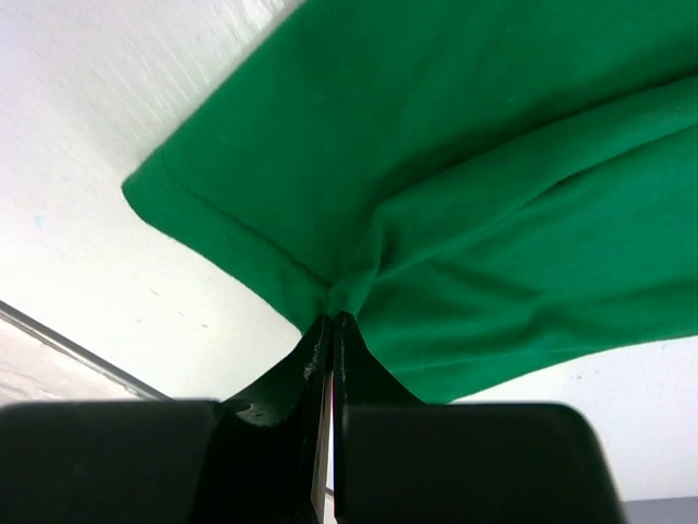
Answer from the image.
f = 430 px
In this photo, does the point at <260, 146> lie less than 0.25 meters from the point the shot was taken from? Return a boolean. true
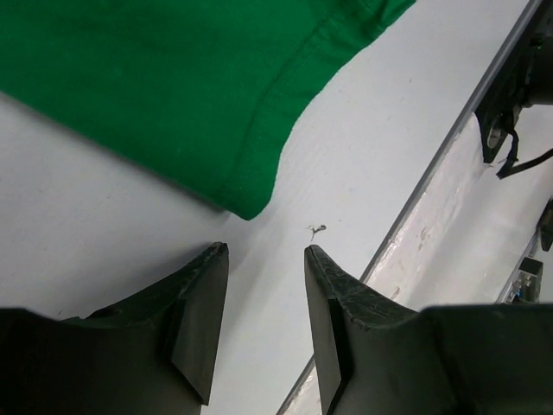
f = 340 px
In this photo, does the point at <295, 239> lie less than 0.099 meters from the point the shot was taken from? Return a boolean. false
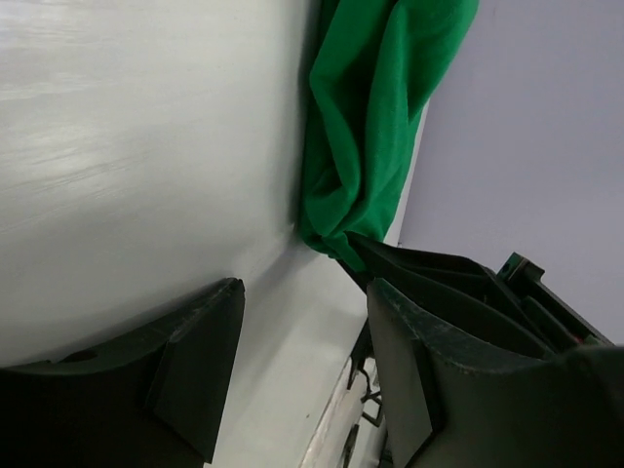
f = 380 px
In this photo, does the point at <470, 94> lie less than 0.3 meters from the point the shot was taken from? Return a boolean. false
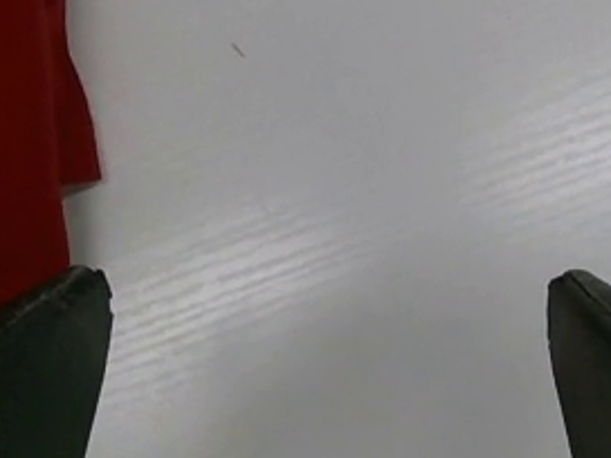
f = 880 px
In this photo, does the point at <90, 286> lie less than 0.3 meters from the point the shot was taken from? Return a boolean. true
